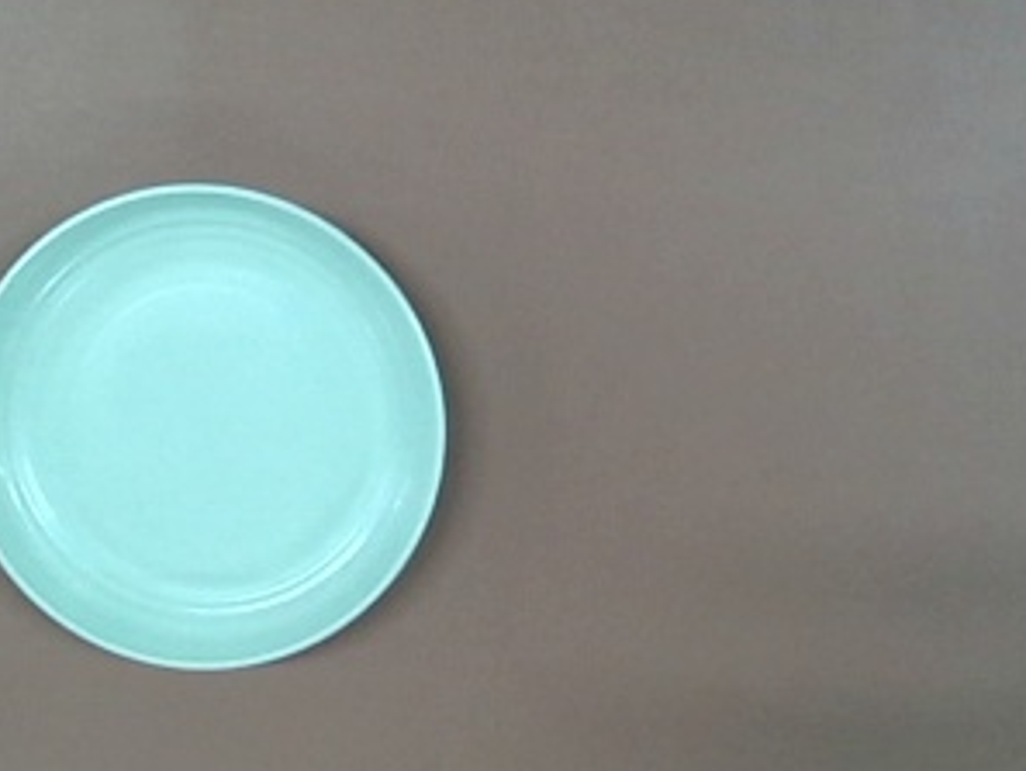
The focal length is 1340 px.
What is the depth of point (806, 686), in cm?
57.6
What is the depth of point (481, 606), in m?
0.575
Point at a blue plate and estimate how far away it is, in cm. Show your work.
Location: (198, 385)
Opposite edges: (200, 184), (200, 669)
Span in the image = 669 - 184 = 485 px
Physical span ≈ 20.1 cm
Depth = focal length * physical span / span in the image = 1340 * 20.1 / 485 = 55.5 cm
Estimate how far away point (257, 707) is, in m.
0.584
